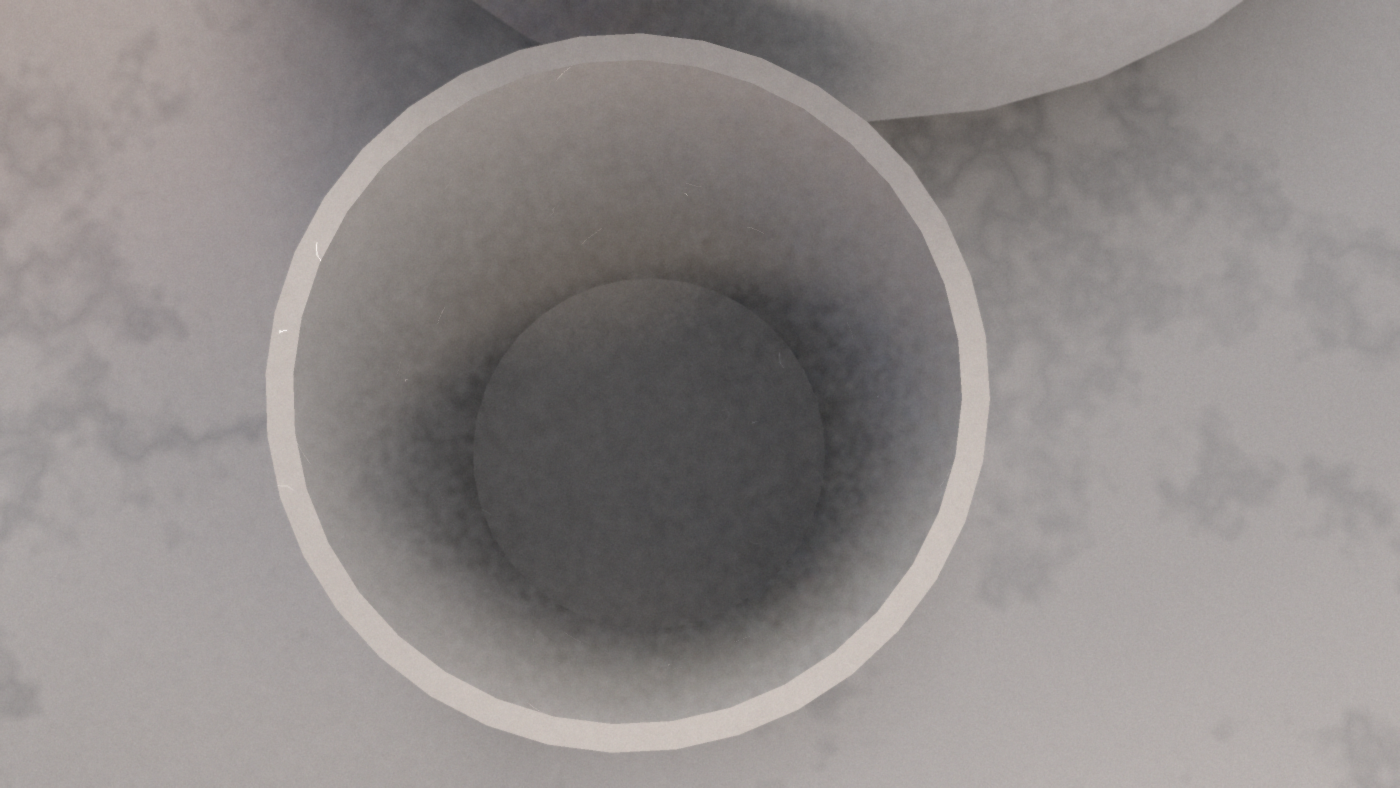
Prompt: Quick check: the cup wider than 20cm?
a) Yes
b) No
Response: b

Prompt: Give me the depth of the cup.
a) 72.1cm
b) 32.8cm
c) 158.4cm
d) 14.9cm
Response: b

